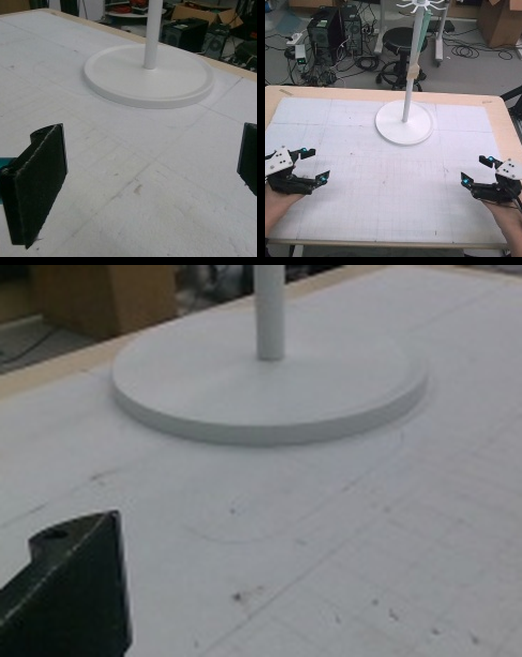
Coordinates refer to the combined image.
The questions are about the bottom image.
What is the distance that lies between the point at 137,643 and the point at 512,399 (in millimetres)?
280

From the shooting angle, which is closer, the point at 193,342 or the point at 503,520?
the point at 503,520

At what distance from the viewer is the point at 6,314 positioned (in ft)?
8.37

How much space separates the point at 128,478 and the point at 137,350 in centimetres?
15.3

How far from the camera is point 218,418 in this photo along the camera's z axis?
34.5cm

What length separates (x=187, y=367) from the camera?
41.3cm

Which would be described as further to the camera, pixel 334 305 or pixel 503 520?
pixel 334 305

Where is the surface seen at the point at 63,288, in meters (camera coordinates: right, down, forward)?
(-0.729, -0.635, 2.405)

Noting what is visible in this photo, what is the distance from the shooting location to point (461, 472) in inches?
12.12

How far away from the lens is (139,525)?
280mm

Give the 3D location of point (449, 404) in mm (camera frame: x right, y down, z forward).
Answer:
(118, -35, 378)

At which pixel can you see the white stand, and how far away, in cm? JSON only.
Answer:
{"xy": [269, 390], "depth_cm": 37.6}

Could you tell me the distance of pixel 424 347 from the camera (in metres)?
0.46

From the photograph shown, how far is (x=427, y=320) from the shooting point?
0.52 m

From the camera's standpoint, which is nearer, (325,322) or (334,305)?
(325,322)

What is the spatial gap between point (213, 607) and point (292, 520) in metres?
0.06

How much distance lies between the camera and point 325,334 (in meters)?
0.46

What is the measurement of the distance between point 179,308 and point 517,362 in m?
2.21
